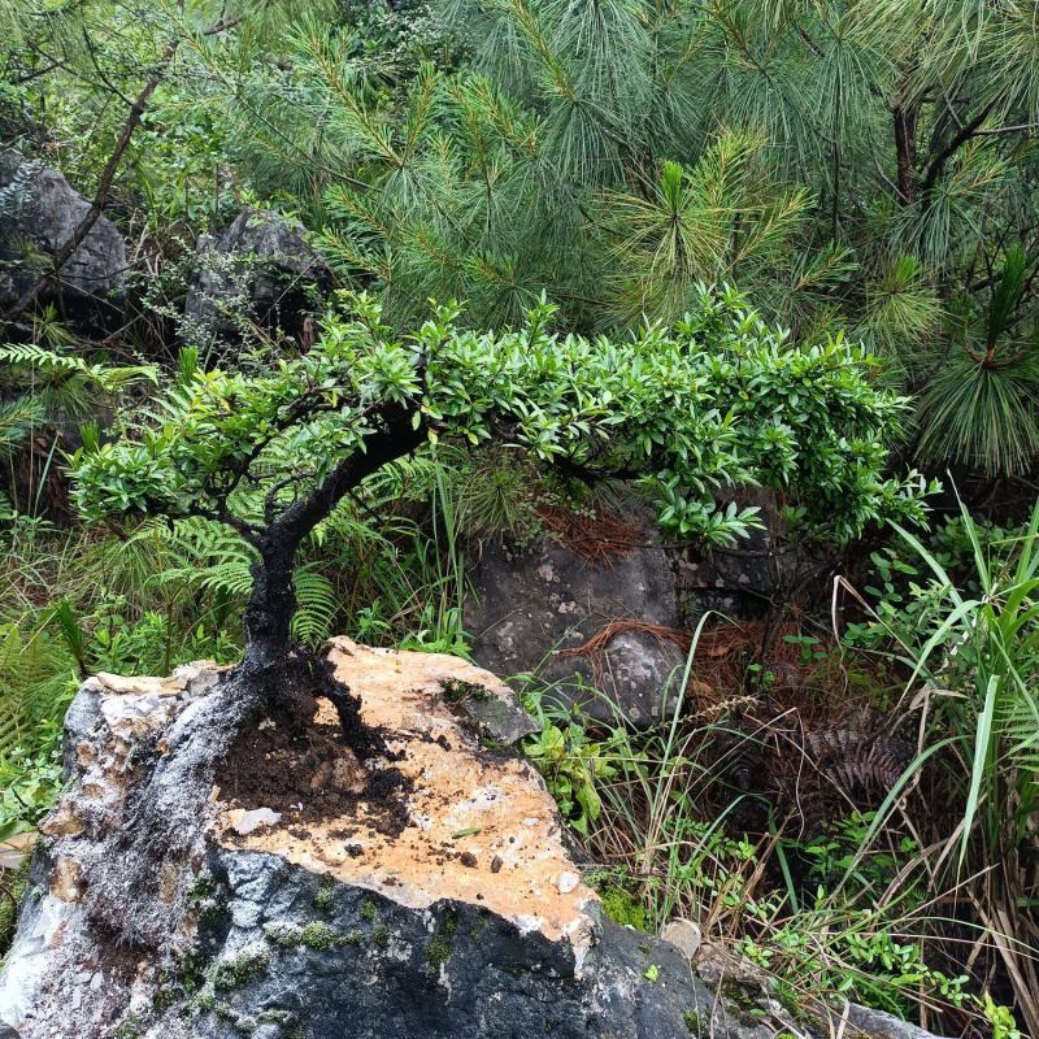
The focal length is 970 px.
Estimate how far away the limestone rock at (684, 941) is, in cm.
237.7
